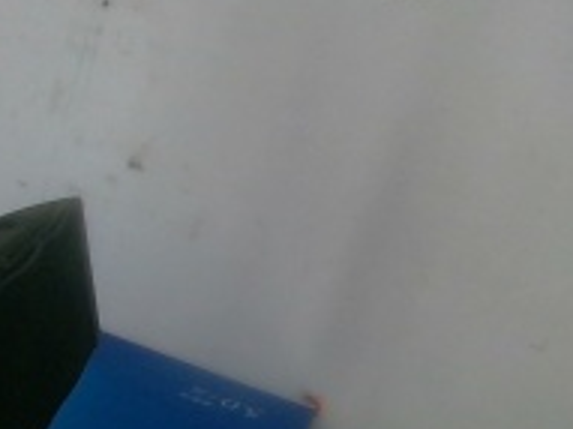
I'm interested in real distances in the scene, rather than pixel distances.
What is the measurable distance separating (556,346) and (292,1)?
18.8cm

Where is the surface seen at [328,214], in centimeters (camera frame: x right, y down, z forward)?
(1.9, 0.0, 28.7)

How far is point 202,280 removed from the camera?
11.80 inches

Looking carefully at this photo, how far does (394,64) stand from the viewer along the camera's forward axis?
0.279m

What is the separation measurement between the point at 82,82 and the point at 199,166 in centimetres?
6.9

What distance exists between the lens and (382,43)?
279 millimetres

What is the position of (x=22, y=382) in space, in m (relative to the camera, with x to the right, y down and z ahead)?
(-0.032, 0.020, 0.081)

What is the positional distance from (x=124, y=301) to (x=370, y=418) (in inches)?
4.89

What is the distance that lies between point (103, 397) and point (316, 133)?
0.138m

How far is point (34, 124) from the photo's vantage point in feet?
1.026

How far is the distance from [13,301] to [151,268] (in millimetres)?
229

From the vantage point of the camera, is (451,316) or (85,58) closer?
(451,316)

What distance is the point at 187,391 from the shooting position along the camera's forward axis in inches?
10.83

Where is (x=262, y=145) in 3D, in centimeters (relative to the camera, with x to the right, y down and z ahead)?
(-1.0, -3.1, 29.2)

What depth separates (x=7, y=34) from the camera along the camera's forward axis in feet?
1.029

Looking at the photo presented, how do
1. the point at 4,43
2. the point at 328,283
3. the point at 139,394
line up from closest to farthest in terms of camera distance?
the point at 139,394 < the point at 328,283 < the point at 4,43

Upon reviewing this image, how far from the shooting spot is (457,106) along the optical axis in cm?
27.4

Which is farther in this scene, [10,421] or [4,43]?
[4,43]

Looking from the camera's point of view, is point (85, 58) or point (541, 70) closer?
point (541, 70)

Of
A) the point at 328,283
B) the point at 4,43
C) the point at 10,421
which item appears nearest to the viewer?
the point at 10,421

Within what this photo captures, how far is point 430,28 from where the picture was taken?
0.902 ft

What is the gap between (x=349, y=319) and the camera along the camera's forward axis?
28.7 cm

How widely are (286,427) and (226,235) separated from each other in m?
0.087
